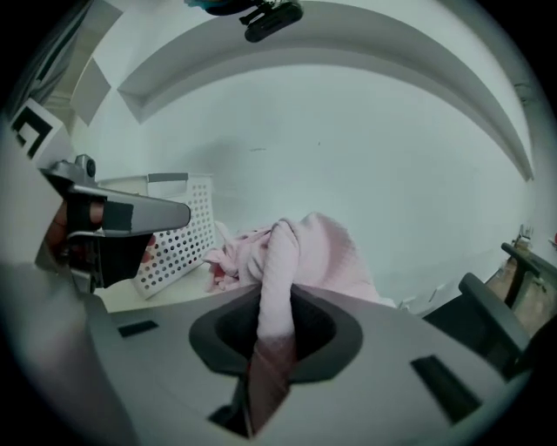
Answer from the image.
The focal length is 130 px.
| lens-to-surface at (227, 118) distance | 324 millimeters |
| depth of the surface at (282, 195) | 362 millimeters |
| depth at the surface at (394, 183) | 311 millimeters |
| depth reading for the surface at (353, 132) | 296 millimeters |
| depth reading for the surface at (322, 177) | 337 millimeters |
